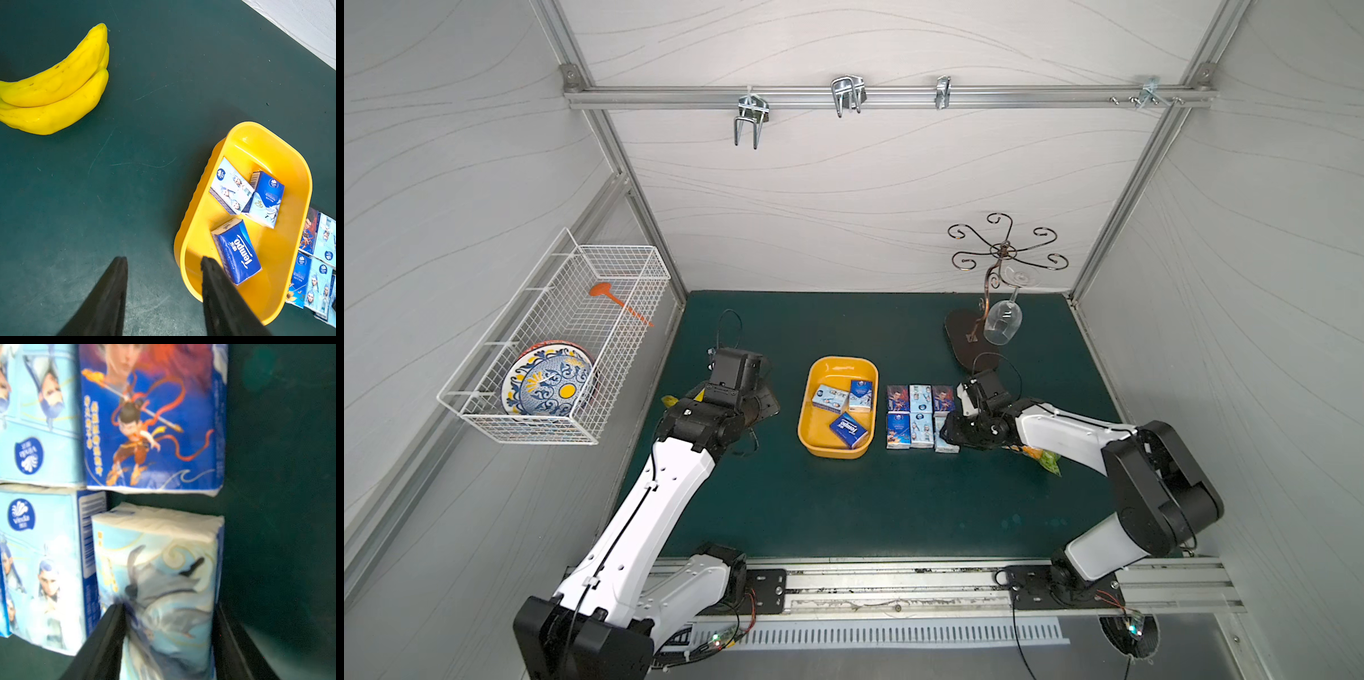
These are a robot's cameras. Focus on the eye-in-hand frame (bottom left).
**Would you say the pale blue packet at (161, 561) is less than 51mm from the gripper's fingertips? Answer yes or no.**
yes

